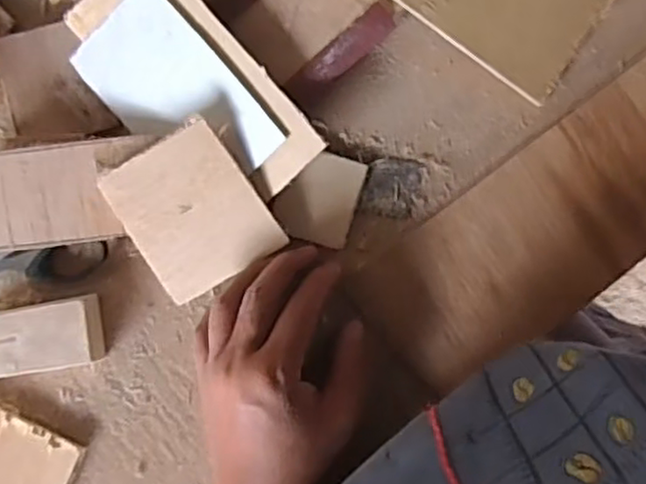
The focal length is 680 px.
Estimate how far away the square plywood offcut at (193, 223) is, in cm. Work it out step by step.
Endpoints: (150, 147), (234, 277)
Actual span ≈ 9.3 cm
Span in the image = sqrt((234 - 150)^2 + (277 - 147)^2) = 155 px
Distance from the camera = focal length * actual span / span in the image = 680 * 9.3 / 155 = 40.8 cm
